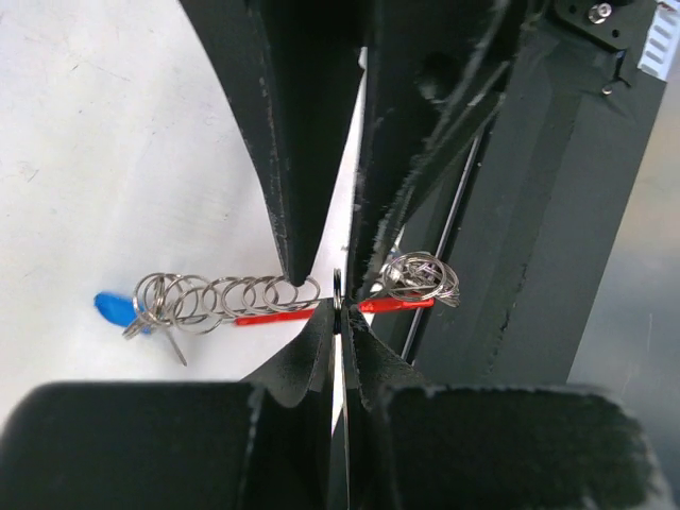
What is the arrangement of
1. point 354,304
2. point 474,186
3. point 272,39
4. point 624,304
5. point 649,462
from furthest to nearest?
point 624,304, point 474,186, point 354,304, point 272,39, point 649,462

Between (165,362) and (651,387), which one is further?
(651,387)

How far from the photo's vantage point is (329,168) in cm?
12.9

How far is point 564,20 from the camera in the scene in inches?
11.85

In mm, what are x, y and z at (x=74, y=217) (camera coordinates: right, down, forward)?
(-160, -26, 247)

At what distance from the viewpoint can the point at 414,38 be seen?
6.8cm

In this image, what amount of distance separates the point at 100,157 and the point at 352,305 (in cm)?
20.0

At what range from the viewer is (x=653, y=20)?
321 mm

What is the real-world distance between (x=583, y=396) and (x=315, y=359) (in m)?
0.065

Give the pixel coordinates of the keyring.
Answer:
(153,302)

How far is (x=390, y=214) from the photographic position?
10.2 cm

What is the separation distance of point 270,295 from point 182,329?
0.195 ft

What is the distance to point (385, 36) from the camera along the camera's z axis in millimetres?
70

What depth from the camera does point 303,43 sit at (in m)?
0.090

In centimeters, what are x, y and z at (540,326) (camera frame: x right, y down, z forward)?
(15.1, 5.0, 31.7)

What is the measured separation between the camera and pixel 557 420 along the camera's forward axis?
3.2cm

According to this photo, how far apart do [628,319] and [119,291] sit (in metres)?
0.381

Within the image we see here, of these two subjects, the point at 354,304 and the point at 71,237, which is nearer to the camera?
the point at 354,304

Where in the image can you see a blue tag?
(109, 308)
